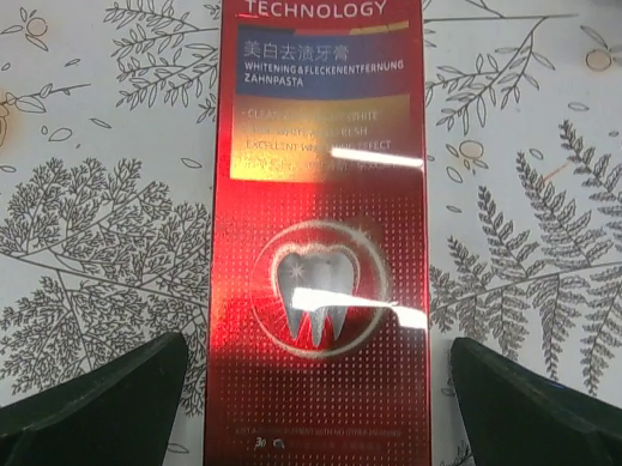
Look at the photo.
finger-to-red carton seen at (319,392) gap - 4 cm
